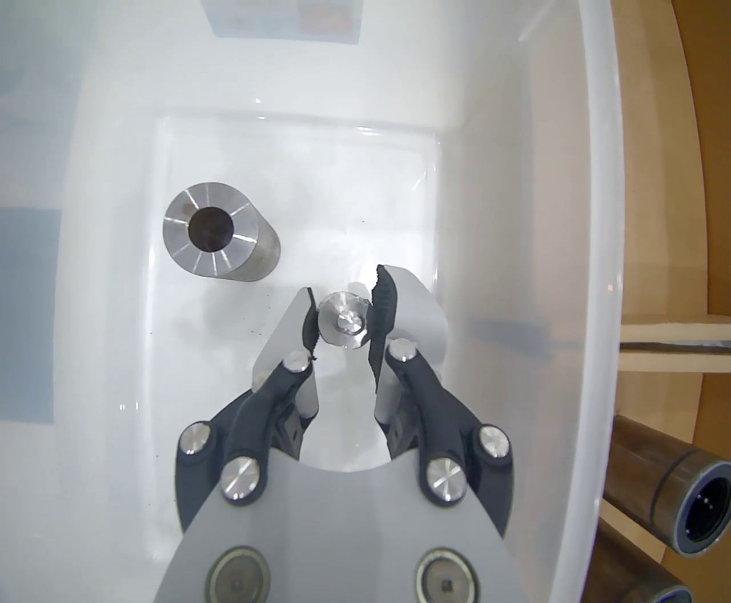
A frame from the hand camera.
> Who's farther from the camera here, the spot at pixel (101,48) or the tray near (572,170)?
(A) the tray near (572,170)
(B) the spot at pixel (101,48)
(B) the spot at pixel (101,48)
> The spot at pixel (177,225) or the spot at pixel (115,152): which one is farther away from the camera?
(A) the spot at pixel (115,152)
(B) the spot at pixel (177,225)
(A) the spot at pixel (115,152)
> Tell me the distance from the viewpoint to the spot at pixel (311,124).
(A) 26.1 cm
(B) 16.0 cm
(B) 16.0 cm
